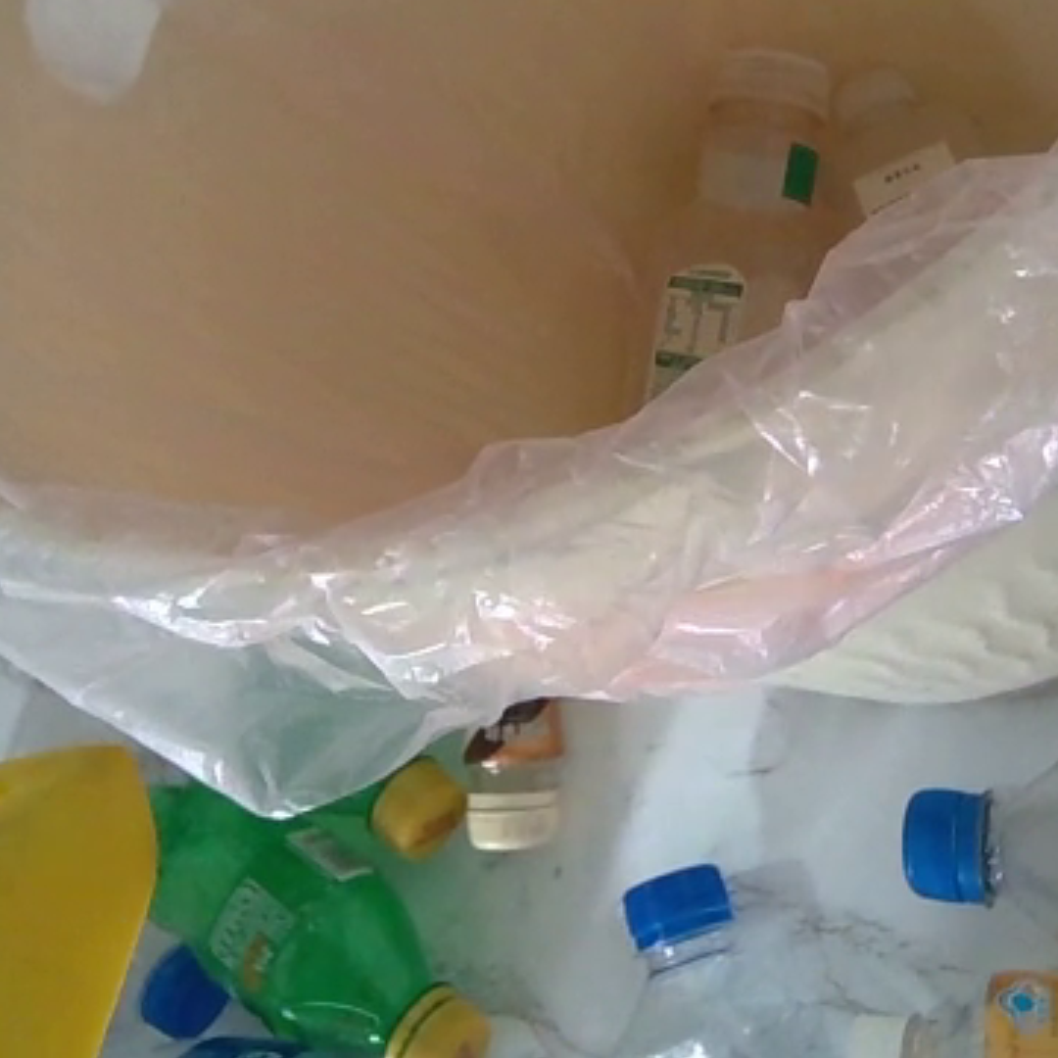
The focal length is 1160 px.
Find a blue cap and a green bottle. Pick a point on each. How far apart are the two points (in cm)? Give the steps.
Blue cap: at (683, 903), depth: about 34.7 cm
Green bottle: at (286, 915), depth: about 38.8 cm
Difference across the image: about 13.5 cm
Depth difference = 38.8 - 34.7 = 4.1 cm
Distance = sqrt(difference across the image^2 + depth difference^2) = sqrt(13.5^2 + 4.1^2) = 14.1 cm
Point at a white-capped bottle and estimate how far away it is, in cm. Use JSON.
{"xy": [742, 254], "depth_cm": 38.9}
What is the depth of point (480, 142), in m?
0.35
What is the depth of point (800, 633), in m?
0.15
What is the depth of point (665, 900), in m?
0.35
